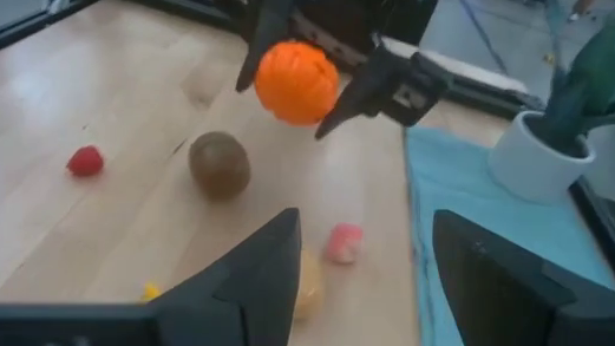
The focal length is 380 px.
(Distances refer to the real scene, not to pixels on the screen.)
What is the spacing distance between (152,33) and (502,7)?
4943mm

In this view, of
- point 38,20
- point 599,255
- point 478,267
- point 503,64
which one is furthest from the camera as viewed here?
point 503,64

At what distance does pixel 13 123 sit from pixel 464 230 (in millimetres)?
409

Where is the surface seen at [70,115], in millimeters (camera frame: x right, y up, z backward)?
(-231, 57, -381)

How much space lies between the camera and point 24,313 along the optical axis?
38mm

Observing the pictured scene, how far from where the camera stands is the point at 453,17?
12.083ft

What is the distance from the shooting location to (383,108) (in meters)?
0.281

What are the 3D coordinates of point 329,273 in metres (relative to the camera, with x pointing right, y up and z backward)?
(0.019, -0.083, -0.321)

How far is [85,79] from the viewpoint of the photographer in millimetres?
428

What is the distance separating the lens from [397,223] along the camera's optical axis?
38.4cm

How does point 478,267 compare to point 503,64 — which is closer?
point 478,267

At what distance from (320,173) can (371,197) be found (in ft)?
0.196

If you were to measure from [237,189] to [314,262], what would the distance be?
9.9cm

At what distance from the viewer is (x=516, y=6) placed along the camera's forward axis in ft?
15.087

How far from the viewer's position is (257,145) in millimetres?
417

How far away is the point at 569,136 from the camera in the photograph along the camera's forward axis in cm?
43.4

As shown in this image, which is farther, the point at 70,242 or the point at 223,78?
the point at 223,78

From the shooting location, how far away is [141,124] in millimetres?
397

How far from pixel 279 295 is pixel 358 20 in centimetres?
23.3

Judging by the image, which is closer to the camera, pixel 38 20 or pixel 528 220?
pixel 528 220

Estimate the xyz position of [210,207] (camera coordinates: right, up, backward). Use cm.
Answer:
(-8.5, -3.0, -34.2)

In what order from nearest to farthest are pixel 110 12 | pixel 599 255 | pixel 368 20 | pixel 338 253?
pixel 368 20 < pixel 338 253 < pixel 599 255 < pixel 110 12

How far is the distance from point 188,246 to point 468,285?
0.262 meters
